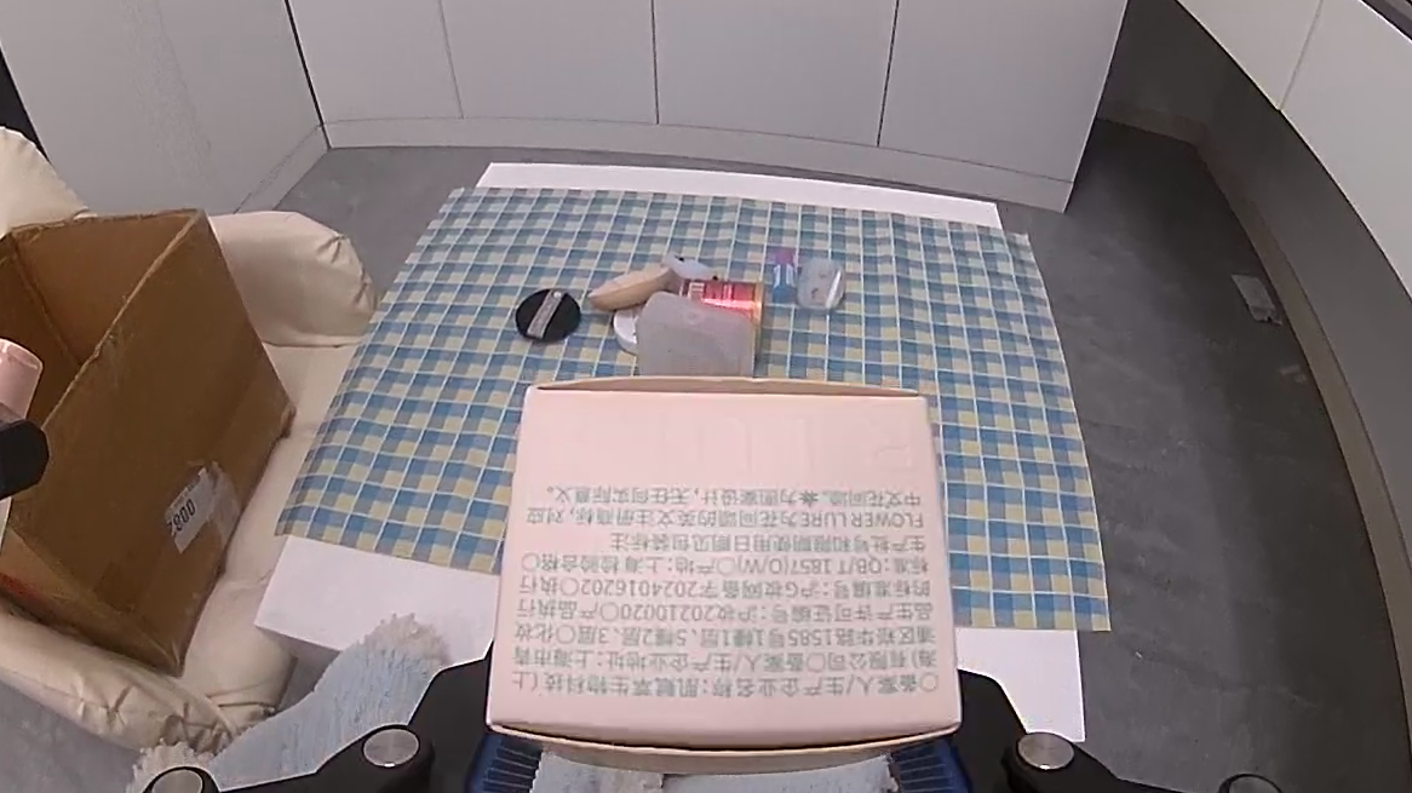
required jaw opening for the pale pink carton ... 5.0 cm
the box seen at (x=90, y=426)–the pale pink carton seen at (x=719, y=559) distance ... 46.6 cm
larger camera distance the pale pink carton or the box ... the box
